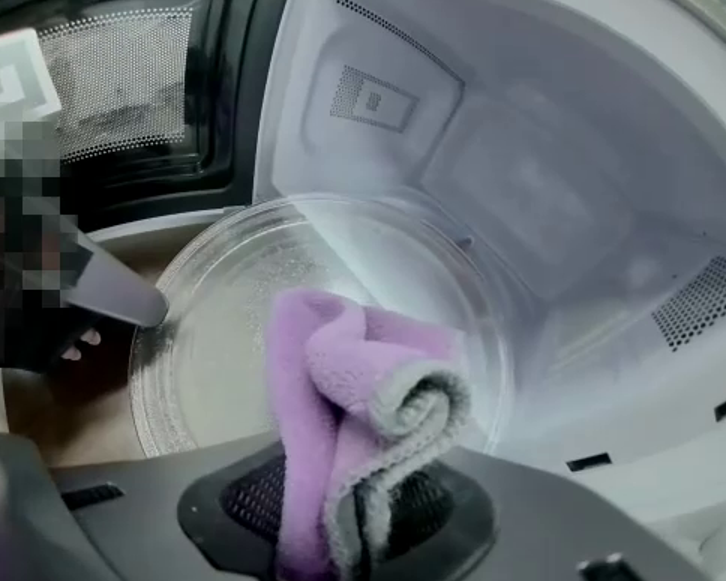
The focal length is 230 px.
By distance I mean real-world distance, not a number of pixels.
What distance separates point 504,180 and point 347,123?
223 millimetres

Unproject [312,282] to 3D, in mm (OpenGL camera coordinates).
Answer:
(-34, 6, -154)

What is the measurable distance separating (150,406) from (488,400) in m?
0.21

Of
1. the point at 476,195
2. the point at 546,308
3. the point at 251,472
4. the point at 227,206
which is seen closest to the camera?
the point at 251,472

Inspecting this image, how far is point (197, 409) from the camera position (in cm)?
10.2

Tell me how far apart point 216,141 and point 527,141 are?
350 mm

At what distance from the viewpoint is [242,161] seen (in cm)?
18.0

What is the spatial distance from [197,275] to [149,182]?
10.5 cm

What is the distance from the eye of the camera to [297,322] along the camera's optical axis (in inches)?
4.13

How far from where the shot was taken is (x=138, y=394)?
91 mm

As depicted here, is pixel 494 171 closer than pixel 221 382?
No

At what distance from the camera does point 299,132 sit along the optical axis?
7.33 inches

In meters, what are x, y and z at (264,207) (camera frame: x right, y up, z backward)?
(-0.079, 0.069, -0.173)

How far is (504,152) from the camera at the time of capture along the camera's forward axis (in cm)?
27.1

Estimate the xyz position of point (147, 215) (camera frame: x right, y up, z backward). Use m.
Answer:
(-0.195, 0.076, -0.156)

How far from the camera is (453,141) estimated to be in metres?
0.31

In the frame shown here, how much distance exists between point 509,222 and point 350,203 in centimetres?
24.6

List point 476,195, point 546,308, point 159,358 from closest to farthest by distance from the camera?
point 159,358, point 546,308, point 476,195

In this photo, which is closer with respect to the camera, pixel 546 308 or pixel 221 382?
pixel 221 382

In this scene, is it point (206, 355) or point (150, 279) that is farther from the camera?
point (150, 279)

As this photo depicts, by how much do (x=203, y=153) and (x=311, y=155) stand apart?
0.340 ft

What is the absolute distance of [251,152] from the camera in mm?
178

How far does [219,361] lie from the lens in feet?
0.40
